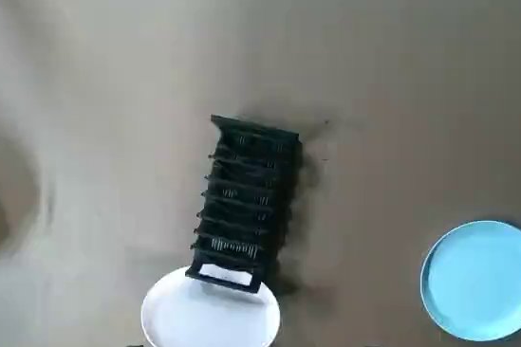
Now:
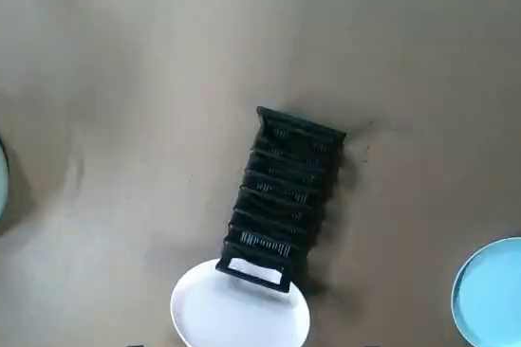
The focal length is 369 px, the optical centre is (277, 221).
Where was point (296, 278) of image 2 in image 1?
[267, 278]
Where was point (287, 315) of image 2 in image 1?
[258, 315]
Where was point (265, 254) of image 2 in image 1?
[234, 258]
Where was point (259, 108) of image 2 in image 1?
[213, 116]
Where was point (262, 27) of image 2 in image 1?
[214, 40]
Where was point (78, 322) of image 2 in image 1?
[61, 340]
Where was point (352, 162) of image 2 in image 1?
[312, 162]
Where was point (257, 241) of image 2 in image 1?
[227, 246]
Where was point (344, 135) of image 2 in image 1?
[297, 136]
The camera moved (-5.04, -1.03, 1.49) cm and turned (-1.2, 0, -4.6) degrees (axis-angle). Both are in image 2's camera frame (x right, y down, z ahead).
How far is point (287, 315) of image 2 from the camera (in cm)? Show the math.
Match in image 1: (258, 315)
Lens distortion: small
With the camera's turn undone = (258, 315) rotated by (1.2, 0, 4.6) degrees = (251, 305)
Parallax in x = 251 - 287 = -36 px
Pixels from centre = 251 - 277 = -26 px
Depth = (focal length * move right - pixels from centre * move ahead) / parallax = (369 * (-5.04) - (-26) * 1.49) / (-36) = (-1859.76 - (-38.74)) / (-36) = -1821.02 / (-36) = 50.6 cm
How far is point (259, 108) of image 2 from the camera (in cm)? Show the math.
Match in image 1: (213, 116)
Lens distortion: small
With the camera's turn undone = (213, 116) rotated by (1.2, 0, 4.6) degrees = (222, 103)
Parallax in x = 222 - 259 = -37 px
Pixels from centre = 222 - 277 = -55 px
Depth = (focal length * move right - pixels from centre * move ahead) / parallax = (369 * (-5.04) - (-55) * 1.49) / (-37) = (-1859.76 - (-81.95)) / (-37) = -1777.81 / (-37) = 48.0 cm
